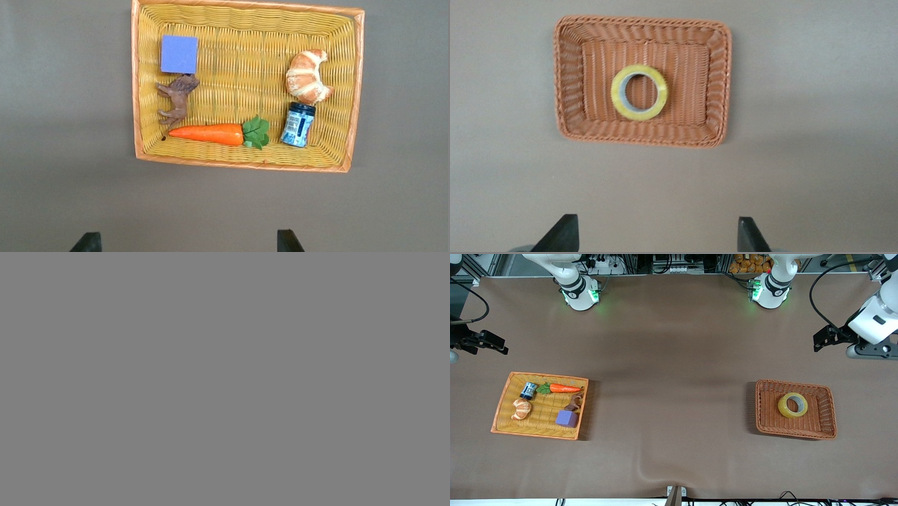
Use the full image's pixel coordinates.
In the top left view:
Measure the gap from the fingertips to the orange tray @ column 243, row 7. 0.42 m
